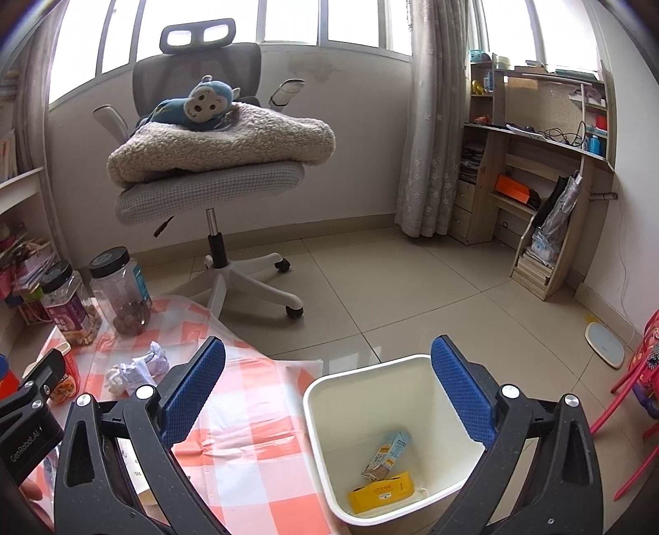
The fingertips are 21.8 centimetres off the table.
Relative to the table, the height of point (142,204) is 22.2 centimetres.
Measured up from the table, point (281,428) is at 0.0 centimetres.
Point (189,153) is 30.2 centimetres above the table.
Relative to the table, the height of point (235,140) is 31.4 centimetres.
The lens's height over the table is 31.5 centimetres.
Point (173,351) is 0.0 centimetres above the table.
